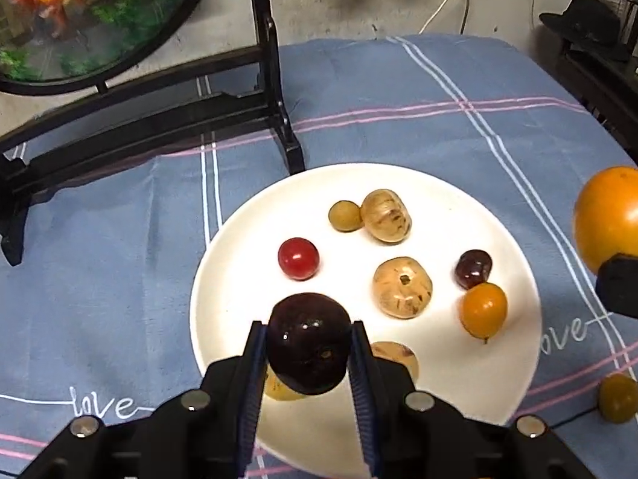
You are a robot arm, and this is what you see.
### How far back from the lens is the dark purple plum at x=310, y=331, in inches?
The depth is 4.1 in.

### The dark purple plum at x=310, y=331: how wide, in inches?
roughly 1.0 in

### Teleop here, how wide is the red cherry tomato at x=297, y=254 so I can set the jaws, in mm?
Just about 31 mm.

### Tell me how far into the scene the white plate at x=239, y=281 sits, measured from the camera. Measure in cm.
The camera is 28.1 cm from the white plate at x=239, y=281.

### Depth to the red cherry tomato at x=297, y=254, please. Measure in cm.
Roughly 27.5 cm from the viewpoint.

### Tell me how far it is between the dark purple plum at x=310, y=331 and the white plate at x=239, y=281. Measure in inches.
Around 7.2 in, point to point.

